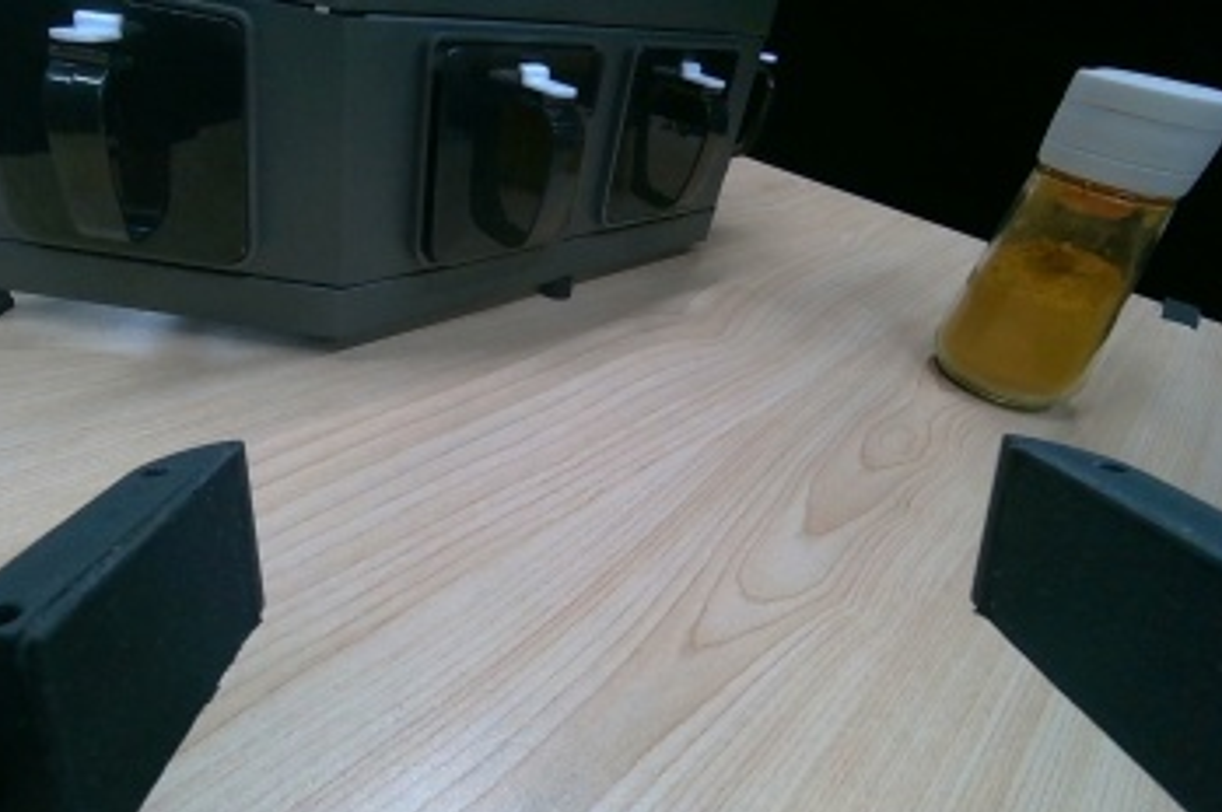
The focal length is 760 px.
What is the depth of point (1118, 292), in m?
0.318
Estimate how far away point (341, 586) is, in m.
0.191
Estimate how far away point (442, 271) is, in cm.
31.1
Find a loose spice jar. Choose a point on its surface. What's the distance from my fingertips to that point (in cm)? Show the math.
Where the fingertips would meet: at (605, 464), depth ~ 11.2 cm
Loose spice jar: at (1087, 239), depth ~ 30.9 cm
Ahead = object depth - fingertip depth = 30.9 - 11.2 = 19.7 cm
Right of the fingertips ~ 21.7 cm
Down from the fingertips ~ -8.0 cm
Straight-line distance = sqrt(ahead**2 + right**2 + down**2) = sqrt(19.7**2 + 21.7**2 + (-8.0)**2) = 30.4 cm
